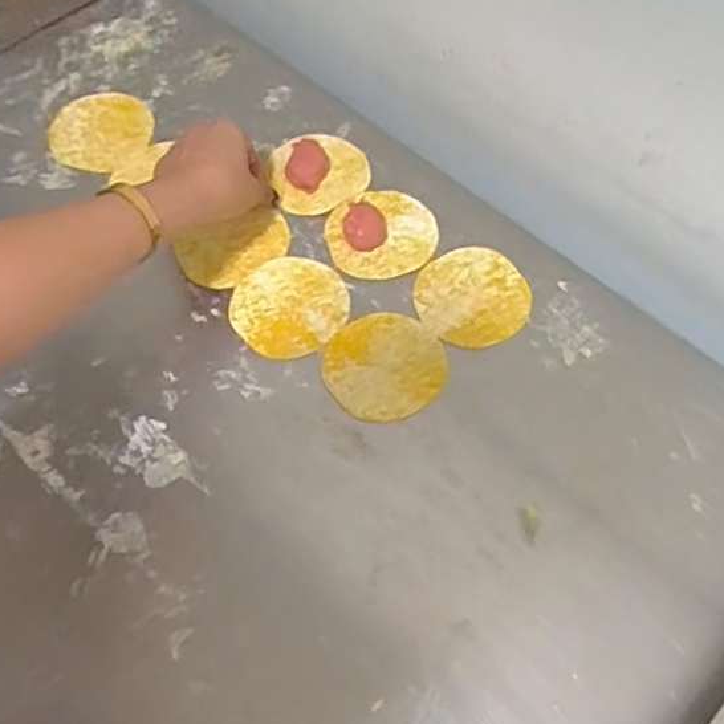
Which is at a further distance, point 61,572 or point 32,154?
point 32,154

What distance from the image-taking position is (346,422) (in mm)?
528

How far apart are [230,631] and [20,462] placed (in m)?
0.18

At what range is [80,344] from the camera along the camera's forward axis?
558 mm

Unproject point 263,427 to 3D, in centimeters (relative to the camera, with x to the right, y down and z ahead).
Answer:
(-6.5, 4.3, 52.4)

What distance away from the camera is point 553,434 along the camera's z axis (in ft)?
1.72

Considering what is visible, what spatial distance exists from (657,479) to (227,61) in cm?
48.9

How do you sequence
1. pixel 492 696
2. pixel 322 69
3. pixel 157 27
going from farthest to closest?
pixel 322 69
pixel 157 27
pixel 492 696

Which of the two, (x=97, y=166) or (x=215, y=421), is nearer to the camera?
(x=215, y=421)

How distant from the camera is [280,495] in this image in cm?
50.0

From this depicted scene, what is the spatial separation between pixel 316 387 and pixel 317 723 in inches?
8.29

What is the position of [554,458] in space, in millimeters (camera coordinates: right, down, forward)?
(127, 63, 517)

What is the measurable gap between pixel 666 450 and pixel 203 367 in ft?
1.05

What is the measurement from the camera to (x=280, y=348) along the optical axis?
1.831 ft

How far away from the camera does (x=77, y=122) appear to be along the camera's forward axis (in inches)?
25.56

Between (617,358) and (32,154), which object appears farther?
(32,154)

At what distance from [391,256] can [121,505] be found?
259 mm

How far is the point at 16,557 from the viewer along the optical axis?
0.49 metres

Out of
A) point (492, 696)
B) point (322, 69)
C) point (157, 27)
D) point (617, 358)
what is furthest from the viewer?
point (322, 69)

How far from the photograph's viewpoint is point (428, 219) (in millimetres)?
608

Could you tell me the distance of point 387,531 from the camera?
49.0cm

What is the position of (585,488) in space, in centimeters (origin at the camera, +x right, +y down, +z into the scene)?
(14.5, 8.2, 50.9)

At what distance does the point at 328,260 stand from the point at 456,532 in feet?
0.74
